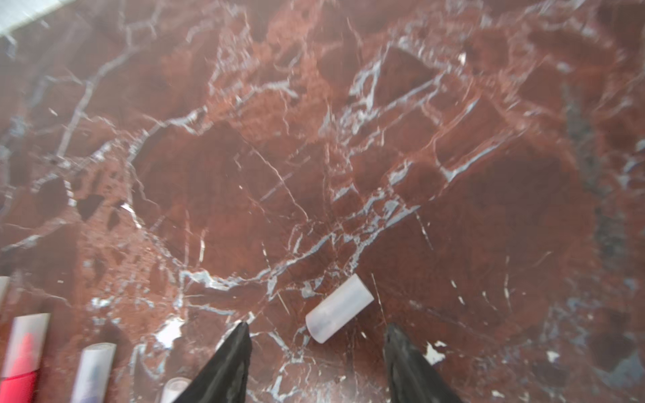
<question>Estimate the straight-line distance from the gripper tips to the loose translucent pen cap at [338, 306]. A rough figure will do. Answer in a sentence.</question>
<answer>The loose translucent pen cap at [338, 306] lies roughly 3 centimetres from the fingertips.</answer>
